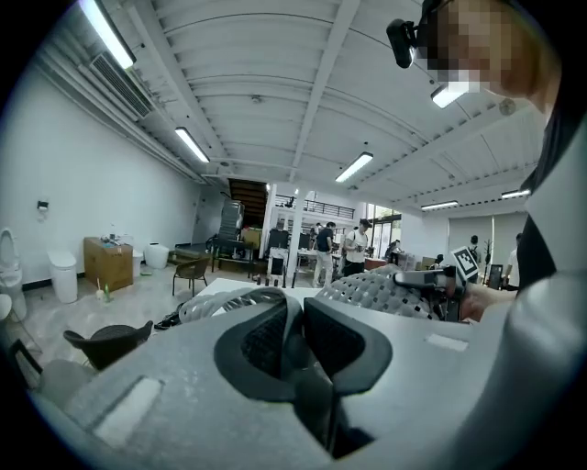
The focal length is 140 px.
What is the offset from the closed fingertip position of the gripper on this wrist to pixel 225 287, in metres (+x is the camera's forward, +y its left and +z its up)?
(1.174, 0.717, -0.526)

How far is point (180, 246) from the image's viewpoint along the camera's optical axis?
12.407ft

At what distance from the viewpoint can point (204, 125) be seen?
1.70 metres

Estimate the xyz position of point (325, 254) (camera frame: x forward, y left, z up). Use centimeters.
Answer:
(318.9, -72.8, -54.5)

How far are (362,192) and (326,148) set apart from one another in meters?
2.47

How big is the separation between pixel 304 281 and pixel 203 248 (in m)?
3.52

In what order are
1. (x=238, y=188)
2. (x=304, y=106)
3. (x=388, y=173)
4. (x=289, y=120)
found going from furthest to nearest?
(x=238, y=188) → (x=388, y=173) → (x=289, y=120) → (x=304, y=106)

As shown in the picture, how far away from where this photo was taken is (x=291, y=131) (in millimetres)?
2041

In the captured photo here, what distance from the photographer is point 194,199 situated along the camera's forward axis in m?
4.24

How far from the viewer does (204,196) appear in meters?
4.68

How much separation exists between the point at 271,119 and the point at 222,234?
3.24 m

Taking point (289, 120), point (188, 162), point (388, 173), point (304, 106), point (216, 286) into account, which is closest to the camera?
point (216, 286)

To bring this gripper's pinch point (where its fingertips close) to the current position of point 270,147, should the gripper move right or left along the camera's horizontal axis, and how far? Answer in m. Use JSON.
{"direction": "left", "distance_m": 0.501}

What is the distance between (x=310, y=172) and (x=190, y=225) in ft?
14.31

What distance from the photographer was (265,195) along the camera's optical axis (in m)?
4.69

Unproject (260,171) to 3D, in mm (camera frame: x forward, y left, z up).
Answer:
(3672, 936, 1705)

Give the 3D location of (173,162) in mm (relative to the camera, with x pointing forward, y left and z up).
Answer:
(2492, 2876, 1643)

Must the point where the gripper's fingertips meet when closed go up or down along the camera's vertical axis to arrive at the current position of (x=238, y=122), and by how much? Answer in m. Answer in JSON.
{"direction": "up", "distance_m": 1.860}

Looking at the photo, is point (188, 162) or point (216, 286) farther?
point (188, 162)

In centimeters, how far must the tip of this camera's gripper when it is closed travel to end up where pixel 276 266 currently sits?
334.0

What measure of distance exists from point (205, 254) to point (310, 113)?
4139 mm

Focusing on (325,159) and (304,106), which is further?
(325,159)

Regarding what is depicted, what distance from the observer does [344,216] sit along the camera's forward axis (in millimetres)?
6191

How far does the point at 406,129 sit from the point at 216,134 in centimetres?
322.0

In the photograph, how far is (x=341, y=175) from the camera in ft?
8.88

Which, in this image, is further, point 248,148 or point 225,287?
point 248,148

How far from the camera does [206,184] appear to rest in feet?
13.42
